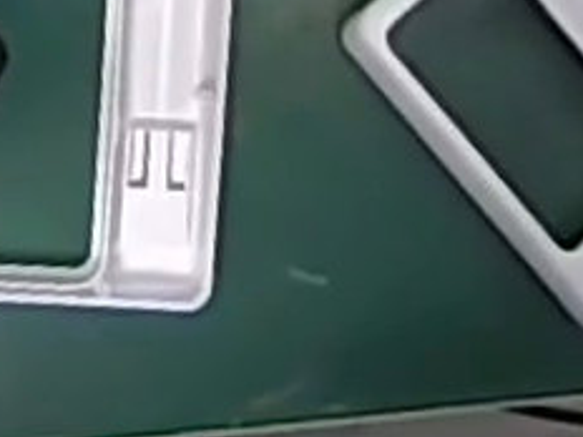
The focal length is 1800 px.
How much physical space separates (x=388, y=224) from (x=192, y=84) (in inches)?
2.33

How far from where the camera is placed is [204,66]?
41.1 centimetres

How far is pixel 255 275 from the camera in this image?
43.1cm

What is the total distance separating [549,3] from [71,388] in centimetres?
14.6

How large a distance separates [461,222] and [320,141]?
1.55 inches

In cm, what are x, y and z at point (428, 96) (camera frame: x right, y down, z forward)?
(3.1, -2.8, 41.1)

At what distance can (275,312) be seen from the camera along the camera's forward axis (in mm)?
433

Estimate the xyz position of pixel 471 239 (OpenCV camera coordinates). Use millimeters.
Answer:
(43, 5, 433)

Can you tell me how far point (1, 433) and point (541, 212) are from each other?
14.0 centimetres

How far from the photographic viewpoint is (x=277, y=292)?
431mm

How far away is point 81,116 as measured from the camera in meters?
0.411

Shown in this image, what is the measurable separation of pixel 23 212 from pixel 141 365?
0.050 m

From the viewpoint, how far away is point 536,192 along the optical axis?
16.44 inches

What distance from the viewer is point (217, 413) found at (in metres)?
0.438

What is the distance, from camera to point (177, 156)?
0.412m

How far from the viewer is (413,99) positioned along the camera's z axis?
411mm

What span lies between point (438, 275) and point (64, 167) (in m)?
0.094

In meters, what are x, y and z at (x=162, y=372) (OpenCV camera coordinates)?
(-0.031, 0.037, 0.437)
